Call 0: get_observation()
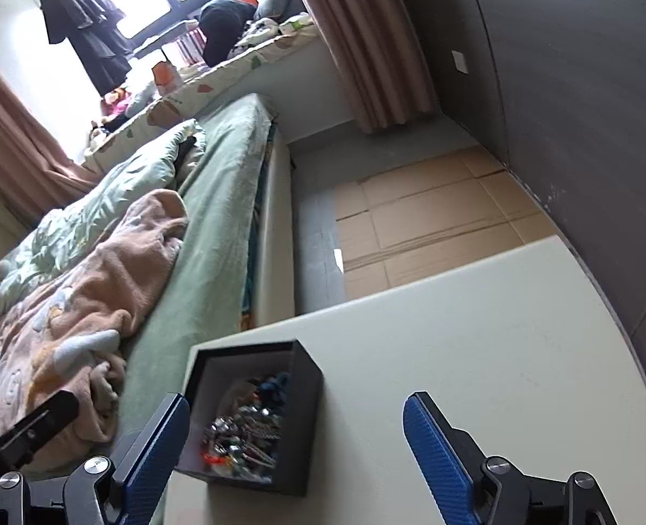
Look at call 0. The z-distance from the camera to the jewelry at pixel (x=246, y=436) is 9.2 in.
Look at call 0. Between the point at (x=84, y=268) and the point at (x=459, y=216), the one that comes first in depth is the point at (x=84, y=268).
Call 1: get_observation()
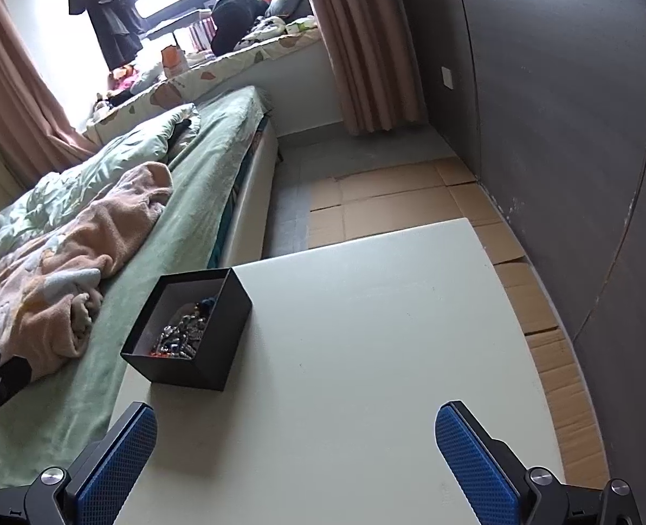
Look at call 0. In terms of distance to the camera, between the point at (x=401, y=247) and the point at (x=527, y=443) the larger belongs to the point at (x=401, y=247).
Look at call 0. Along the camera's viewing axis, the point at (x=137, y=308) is 17.6 in out.
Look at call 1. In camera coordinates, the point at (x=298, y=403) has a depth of 10.6 in.
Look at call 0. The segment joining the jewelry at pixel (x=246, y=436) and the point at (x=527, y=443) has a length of 8.5 in.
